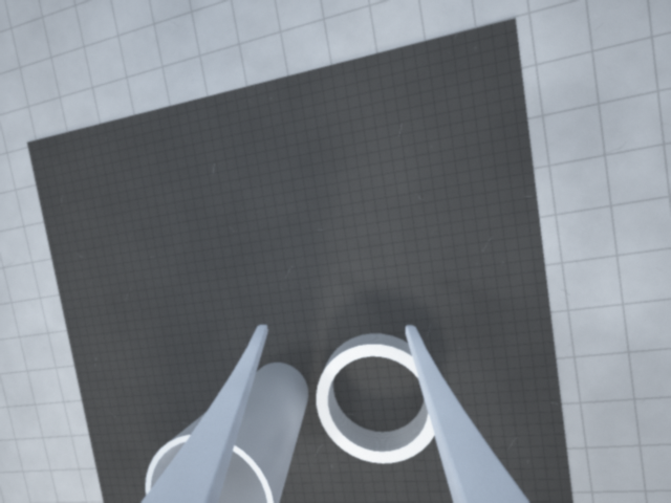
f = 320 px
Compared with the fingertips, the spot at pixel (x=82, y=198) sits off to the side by 9 in to the left.
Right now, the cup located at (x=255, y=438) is 3 in from the gripper tips.
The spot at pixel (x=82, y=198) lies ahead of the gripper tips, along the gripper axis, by 6 in.
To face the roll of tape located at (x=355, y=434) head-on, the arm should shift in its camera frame down.
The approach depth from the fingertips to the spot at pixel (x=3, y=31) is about 9 in.
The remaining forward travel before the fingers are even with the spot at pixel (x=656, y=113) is 4 in.
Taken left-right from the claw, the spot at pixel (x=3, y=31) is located 12 in to the left.
